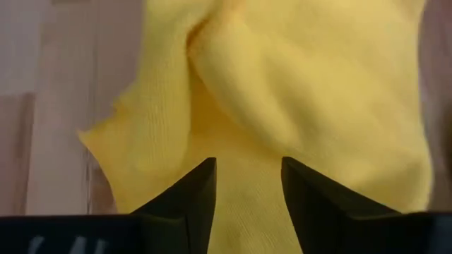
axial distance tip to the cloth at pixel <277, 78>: 4.2 centimetres
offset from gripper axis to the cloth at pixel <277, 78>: right by 1.8 centimetres and up by 3.5 centimetres
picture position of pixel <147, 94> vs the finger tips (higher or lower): higher
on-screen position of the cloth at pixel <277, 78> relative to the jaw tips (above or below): above
